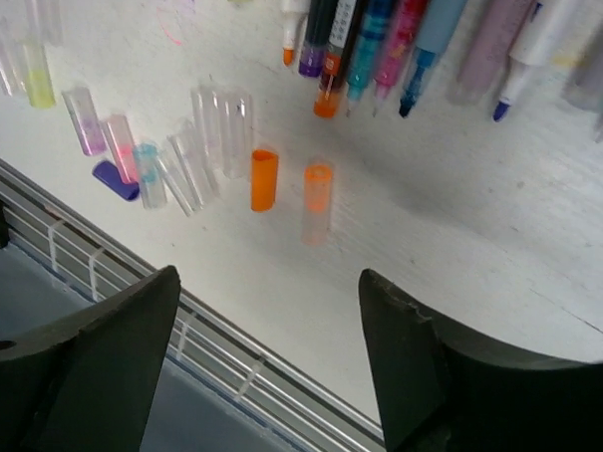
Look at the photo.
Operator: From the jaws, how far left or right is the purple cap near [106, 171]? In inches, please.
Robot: left 4
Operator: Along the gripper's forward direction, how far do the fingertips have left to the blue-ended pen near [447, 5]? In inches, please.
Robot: 2
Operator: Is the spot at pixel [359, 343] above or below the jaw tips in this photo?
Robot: below
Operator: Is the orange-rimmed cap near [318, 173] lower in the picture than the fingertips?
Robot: no
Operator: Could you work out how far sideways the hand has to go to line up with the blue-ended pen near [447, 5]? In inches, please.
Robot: right 2
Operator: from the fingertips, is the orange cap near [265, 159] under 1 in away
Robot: no
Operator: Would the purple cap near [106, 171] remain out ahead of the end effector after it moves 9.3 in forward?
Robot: no
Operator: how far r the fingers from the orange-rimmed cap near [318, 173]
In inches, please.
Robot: 2
